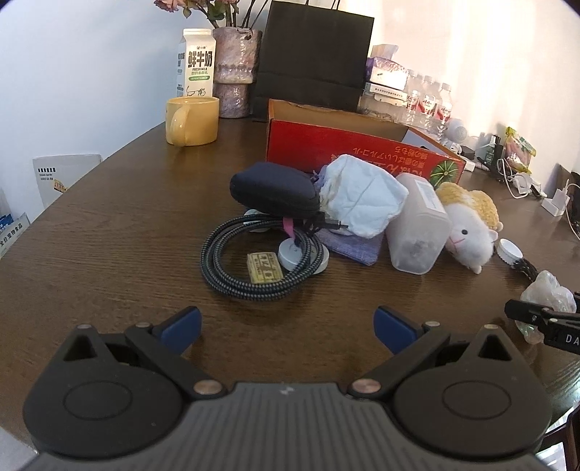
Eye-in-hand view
Query: Give me the range from the camera to point (215, 79). (in cm) Number only.
Result: 55.2
Query: Of point (94, 93) and point (336, 132), is the latter farther from the camera?
Result: nope
Query: Which is at a greater distance from the camera, point (381, 58) or point (172, 329)?
Result: point (381, 58)
Query: how far away is point (266, 303) from the camera in this shot
(in cm) Number only.
Result: 18.3
Query: Report the depth value at point (477, 106). (in cm) Number only.
Result: 66.9
Query: Estimate, in the real 3D scene, the distance from point (336, 132) to point (381, 58). (in cm) Number only.
Result: 37.1
